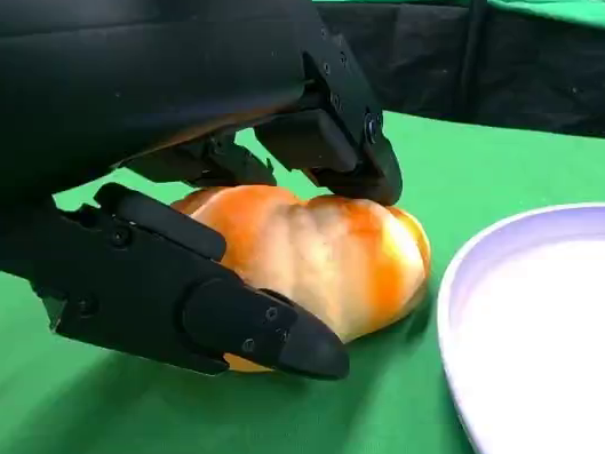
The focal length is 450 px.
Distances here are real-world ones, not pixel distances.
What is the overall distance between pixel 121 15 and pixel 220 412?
0.348 ft

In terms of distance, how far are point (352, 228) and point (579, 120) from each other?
0.710m

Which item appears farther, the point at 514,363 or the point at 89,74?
the point at 514,363

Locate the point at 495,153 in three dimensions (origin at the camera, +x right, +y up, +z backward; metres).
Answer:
(0.148, 0.056, -0.339)

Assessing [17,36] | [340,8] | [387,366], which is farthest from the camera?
[340,8]

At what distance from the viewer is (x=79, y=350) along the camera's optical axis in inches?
6.05

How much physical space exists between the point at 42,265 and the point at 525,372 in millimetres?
132

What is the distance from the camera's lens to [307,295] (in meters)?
0.130

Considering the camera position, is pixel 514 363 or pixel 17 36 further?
pixel 514 363

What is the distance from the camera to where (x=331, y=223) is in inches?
5.54

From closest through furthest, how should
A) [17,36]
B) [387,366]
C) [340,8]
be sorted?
[17,36]
[387,366]
[340,8]

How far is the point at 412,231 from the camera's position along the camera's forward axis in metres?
0.156

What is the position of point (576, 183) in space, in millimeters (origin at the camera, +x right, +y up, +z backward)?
(177, 28, -283)

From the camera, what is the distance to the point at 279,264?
12.8cm

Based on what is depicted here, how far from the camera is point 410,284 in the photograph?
0.146 meters

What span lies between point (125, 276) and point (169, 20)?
4.5 centimetres

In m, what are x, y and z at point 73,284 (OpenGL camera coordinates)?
(-0.039, -0.010, -0.078)

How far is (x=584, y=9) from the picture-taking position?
0.655 meters

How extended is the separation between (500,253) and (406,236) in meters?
0.046

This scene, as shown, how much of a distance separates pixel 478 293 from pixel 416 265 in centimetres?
2.8

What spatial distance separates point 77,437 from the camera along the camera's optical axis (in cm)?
12.3

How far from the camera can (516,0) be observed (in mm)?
692

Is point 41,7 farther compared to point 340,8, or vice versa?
point 340,8
